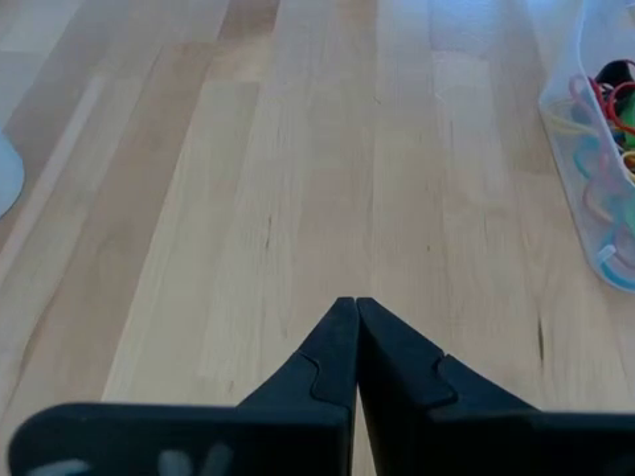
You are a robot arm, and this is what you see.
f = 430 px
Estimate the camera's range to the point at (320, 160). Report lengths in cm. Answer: 31 cm
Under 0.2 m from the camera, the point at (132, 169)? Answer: no
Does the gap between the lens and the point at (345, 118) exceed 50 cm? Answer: no
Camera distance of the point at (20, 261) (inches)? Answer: 10 in
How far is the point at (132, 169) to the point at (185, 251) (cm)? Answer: 8 cm
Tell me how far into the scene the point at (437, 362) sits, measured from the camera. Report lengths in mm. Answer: 71 mm
